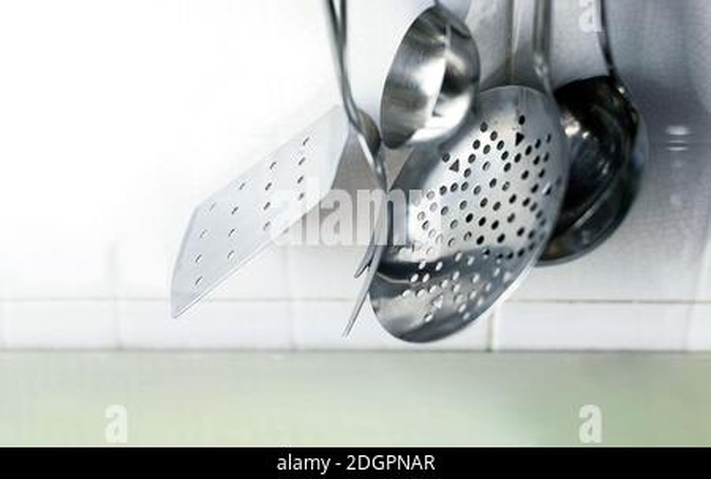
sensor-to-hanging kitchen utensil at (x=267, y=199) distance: 57 cm
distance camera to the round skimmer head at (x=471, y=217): 57 cm
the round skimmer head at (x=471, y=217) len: 11 cm
